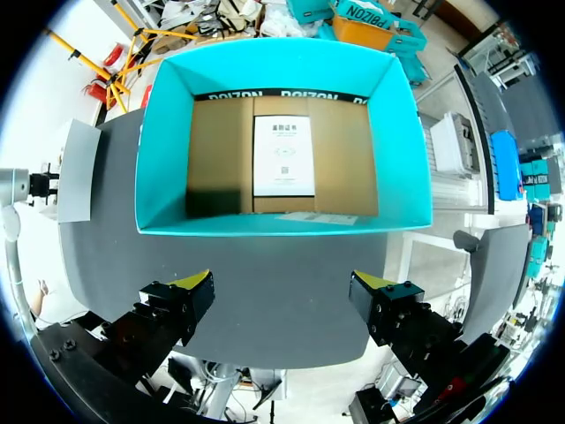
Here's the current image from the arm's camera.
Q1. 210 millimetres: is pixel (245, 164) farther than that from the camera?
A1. yes

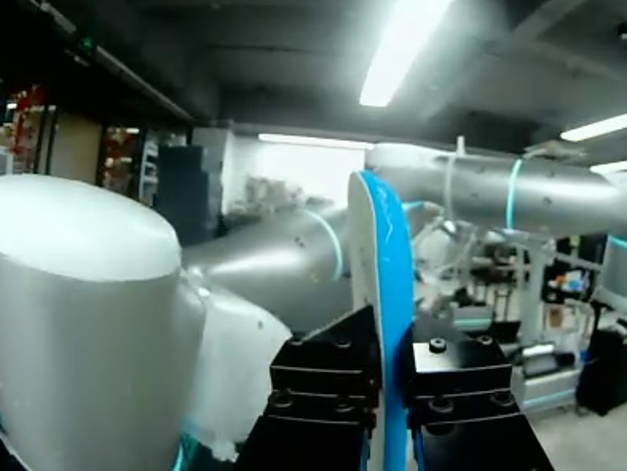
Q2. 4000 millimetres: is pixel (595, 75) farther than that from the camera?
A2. no

